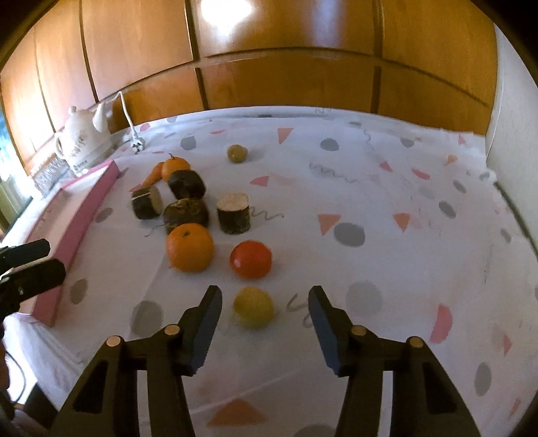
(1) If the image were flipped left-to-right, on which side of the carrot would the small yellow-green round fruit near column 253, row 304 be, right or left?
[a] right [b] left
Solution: [b] left
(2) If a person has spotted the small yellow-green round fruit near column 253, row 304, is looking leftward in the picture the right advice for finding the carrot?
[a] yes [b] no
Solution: [a] yes
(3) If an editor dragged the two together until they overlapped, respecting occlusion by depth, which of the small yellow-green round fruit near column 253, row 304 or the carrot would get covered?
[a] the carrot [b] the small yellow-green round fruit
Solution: [a] the carrot
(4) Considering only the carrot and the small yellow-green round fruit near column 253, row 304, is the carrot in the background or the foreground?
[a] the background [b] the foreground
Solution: [a] the background
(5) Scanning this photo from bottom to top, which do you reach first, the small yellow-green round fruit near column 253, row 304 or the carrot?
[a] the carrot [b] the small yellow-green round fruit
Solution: [b] the small yellow-green round fruit
